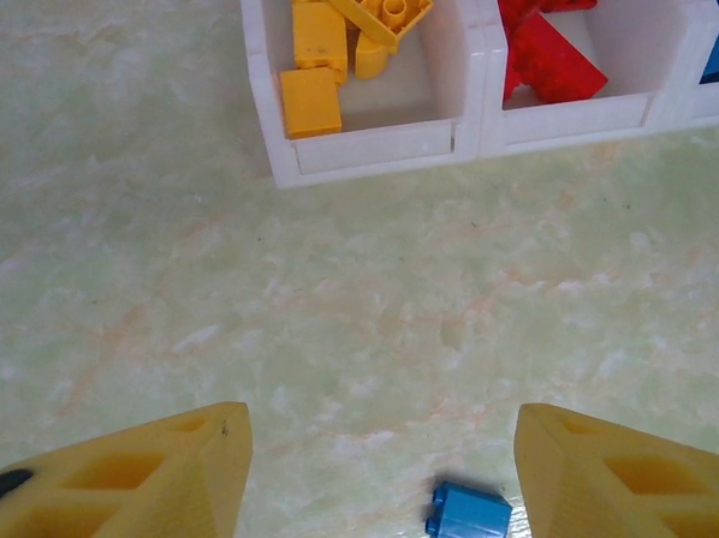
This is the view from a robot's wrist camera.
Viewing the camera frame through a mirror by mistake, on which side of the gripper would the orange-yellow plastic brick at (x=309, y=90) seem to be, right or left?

right

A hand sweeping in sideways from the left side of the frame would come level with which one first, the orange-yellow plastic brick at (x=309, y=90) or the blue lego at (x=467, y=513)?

the orange-yellow plastic brick

